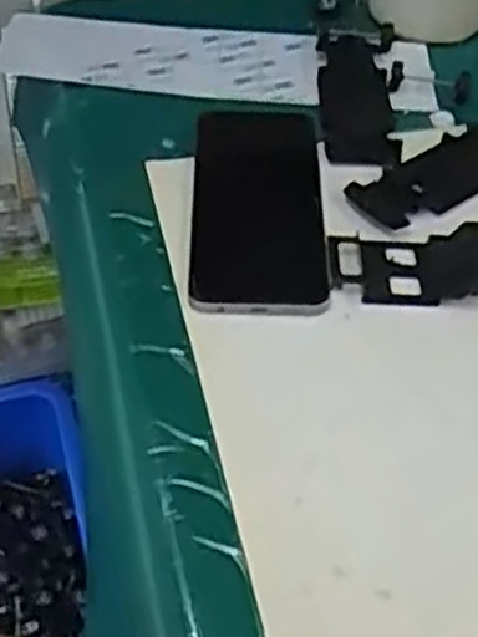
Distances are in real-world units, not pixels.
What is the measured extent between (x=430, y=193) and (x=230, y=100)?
0.496 ft

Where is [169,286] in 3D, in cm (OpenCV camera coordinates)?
(-3.7, -1.7, 51.5)

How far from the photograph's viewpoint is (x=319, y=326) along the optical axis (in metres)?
0.500

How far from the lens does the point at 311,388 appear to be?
1.561ft

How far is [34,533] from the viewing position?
1.020m

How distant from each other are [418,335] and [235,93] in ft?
0.742

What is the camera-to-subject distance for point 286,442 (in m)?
0.455

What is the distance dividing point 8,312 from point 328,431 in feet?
1.932

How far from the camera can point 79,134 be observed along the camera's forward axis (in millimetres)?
616

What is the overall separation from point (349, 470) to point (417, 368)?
0.071 meters

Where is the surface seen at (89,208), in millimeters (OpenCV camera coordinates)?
(-86, -63, 551)

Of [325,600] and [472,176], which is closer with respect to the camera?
[325,600]

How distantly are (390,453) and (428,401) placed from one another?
3.7cm

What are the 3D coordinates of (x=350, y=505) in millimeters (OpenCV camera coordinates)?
(49, 82, 437)

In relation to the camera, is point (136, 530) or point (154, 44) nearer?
point (136, 530)

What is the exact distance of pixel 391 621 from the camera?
0.403 metres

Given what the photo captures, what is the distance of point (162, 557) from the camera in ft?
1.396

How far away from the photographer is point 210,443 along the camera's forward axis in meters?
0.451

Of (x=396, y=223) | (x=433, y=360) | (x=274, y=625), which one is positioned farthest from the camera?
(x=396, y=223)

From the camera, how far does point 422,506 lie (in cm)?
44.1

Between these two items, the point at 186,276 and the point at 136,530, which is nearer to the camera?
the point at 136,530

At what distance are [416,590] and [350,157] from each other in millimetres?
275

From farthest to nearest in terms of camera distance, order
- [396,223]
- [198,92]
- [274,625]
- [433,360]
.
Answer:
1. [198,92]
2. [396,223]
3. [433,360]
4. [274,625]
